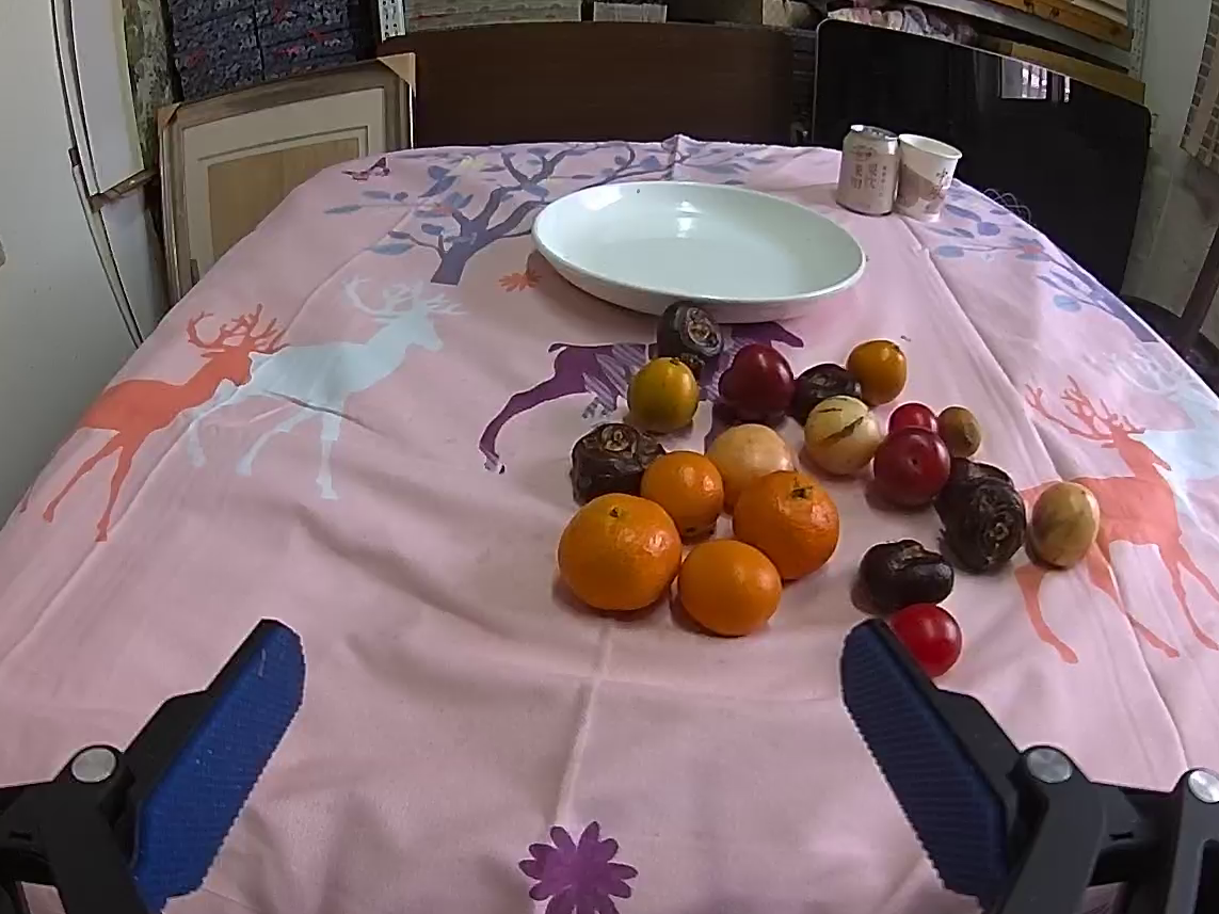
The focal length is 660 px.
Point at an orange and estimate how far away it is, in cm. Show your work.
Pixel: (619, 552)
Edges: (558, 552), (679, 552)
Size in the image = 679 - 558 = 121 px
True size ≈ 4.6 cm
Distance = focal length · true size / size in the image = 660 · 4.6 / 121 = 25.1 cm
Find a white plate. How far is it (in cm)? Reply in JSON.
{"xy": [749, 254], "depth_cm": 52.1}
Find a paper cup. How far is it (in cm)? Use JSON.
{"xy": [927, 162], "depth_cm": 57.8}
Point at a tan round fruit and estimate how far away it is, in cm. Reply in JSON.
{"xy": [844, 432], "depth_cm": 30.1}
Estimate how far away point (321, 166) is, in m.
1.29
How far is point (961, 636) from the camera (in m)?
0.21
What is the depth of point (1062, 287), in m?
0.48
